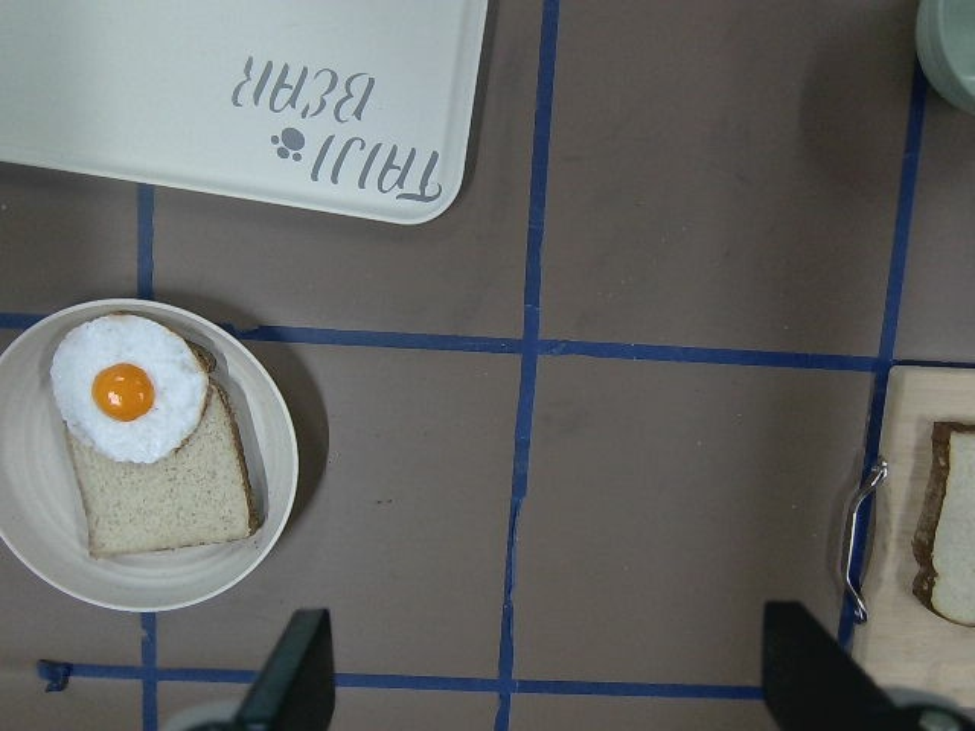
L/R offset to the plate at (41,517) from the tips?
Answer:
Left by 304 mm
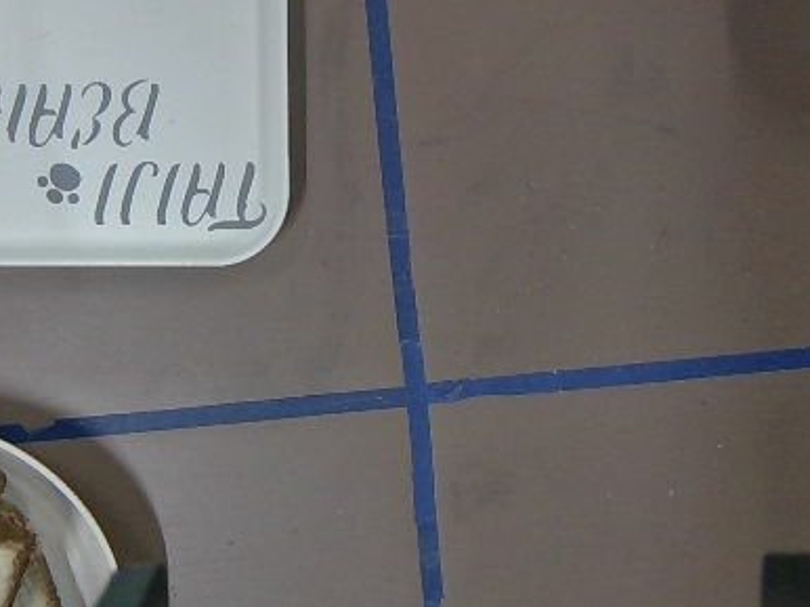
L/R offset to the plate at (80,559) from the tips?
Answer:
Left by 162 mm
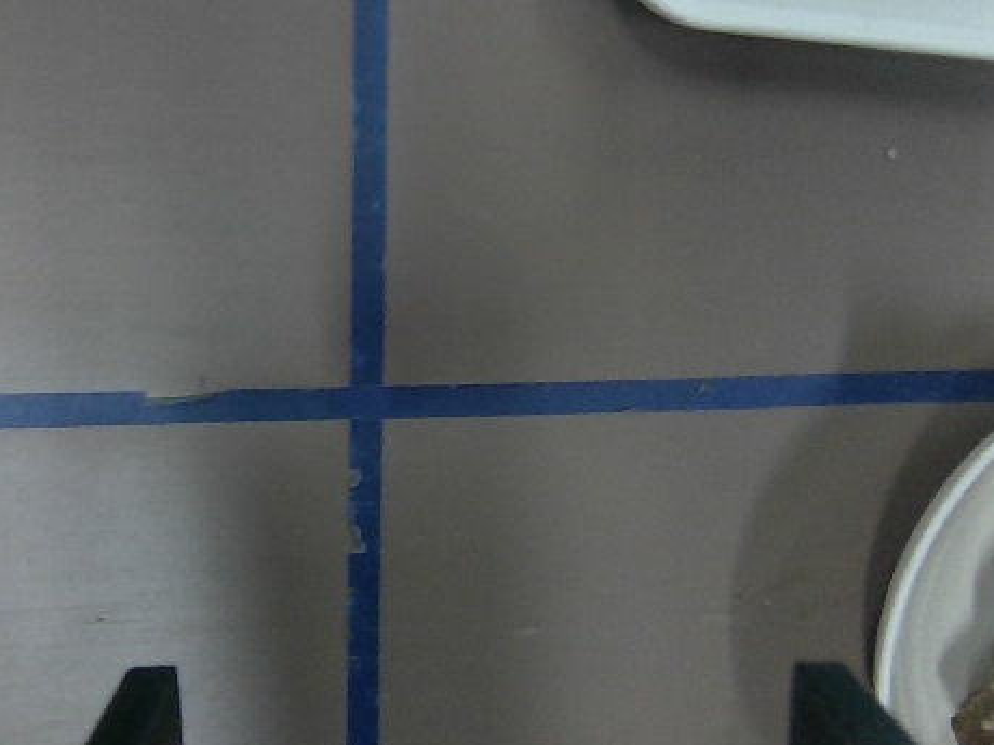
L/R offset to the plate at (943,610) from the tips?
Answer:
Right by 159 mm
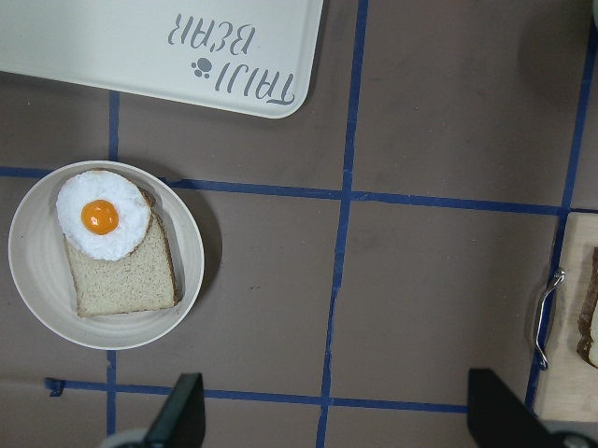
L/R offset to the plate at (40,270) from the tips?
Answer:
Left by 291 mm
